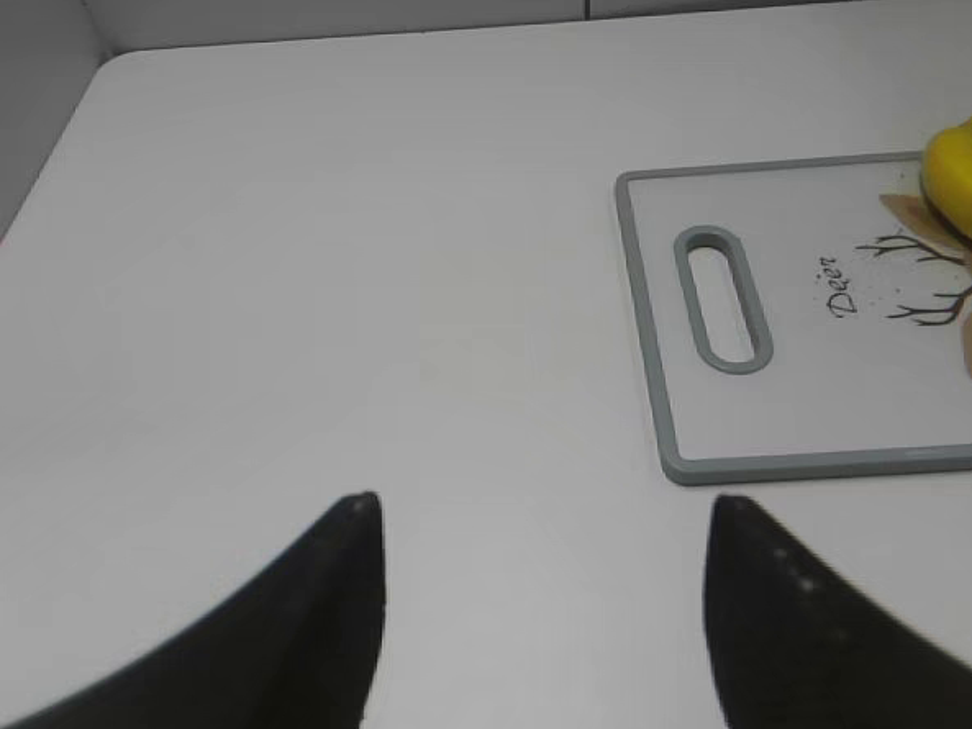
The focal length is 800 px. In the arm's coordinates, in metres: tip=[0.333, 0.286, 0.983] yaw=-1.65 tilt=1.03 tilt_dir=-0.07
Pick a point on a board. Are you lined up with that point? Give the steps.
Board: at (820, 461)
Spot straight below the gripper: below the picture
Error right in the picture ~ 0.131 m
Error up in the picture ~ 0.145 m
Picture right, in the arm's axes = (cos(yaw), sin(yaw)) = (cos(-1.65), sin(-1.65)) = (-0.079, -0.997)
Picture up, in the arm's axes = (-sin(yaw), cos(yaw)) = (0.997, -0.079)
Move = error right * picture right + error up * picture up = 0.131 * (-0.079, -0.997) + 0.145 * (0.997, -0.079) = (0.134, -0.142) m
Goal = tip + move = (0.333, 0.286) + (0.134, -0.142) = (0.467, 0.144) m
Distance to move = sqrt(0.134**2 + (-0.142)**2) = 0.195 m
Lined up (within 0.02 m)? 0.195 >= 0.02, so no
